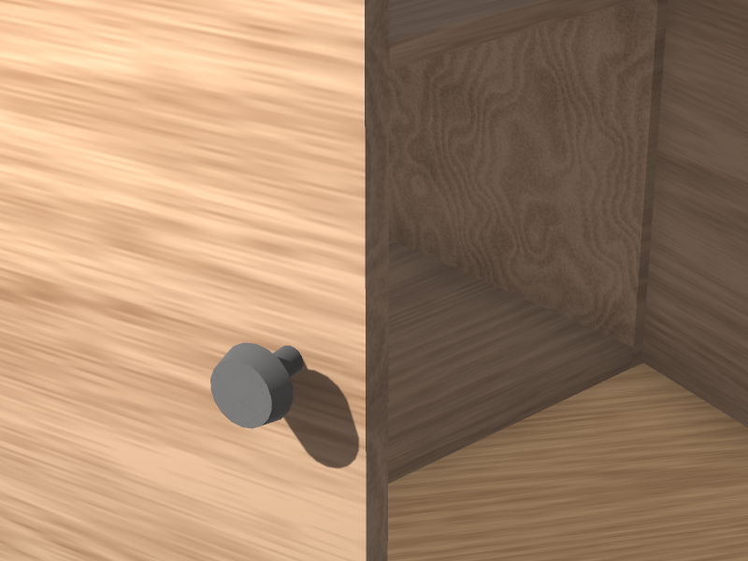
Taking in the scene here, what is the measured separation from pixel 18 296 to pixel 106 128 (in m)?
0.09

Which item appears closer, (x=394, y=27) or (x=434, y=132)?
(x=394, y=27)

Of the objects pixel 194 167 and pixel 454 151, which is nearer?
pixel 194 167

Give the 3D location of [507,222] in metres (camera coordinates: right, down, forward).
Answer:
(0.087, -0.038, 1.147)

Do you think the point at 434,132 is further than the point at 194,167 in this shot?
Yes

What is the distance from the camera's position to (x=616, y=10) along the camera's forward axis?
102.4cm

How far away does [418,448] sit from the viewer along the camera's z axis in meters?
0.98

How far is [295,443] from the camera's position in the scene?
58.7 cm

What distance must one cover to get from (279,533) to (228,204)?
0.397 feet

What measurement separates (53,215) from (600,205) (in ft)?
1.75

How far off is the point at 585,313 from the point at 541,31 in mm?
182

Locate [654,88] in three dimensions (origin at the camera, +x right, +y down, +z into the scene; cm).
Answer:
(16.4, -11.2, 102.2)

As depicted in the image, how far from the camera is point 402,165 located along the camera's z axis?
1211 millimetres

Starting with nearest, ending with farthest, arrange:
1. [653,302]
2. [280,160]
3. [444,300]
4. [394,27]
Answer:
1. [280,160]
2. [394,27]
3. [653,302]
4. [444,300]

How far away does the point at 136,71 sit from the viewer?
564 millimetres

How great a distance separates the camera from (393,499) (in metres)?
0.96

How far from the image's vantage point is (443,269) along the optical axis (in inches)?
47.16

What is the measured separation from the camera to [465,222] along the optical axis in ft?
3.87

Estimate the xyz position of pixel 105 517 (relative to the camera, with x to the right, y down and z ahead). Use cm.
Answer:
(-10.0, 8.9, 65.3)

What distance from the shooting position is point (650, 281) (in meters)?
1.07

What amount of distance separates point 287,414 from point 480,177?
59.0cm

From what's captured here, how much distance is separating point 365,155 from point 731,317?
0.54 meters

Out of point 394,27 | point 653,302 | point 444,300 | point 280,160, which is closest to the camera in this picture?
point 280,160
